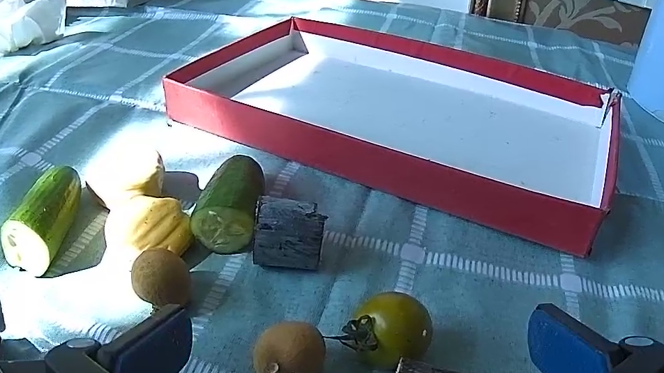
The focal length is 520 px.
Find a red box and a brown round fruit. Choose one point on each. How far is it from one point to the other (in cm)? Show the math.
Red box: pixel (495, 143), depth ≈ 38.3 cm
Brown round fruit: pixel (289, 351), depth ≈ 19.8 cm
Difference in the image plane ≈ 16.1 cm
Depth difference = 38.3 − 19.8 = 18.5 cm
Total distance = √(difference in the image plane² + depth difference²) = √(16.1² + 18.5²) = 24.5 cm
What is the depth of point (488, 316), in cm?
25.1
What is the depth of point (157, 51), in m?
0.50
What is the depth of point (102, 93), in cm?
41.1
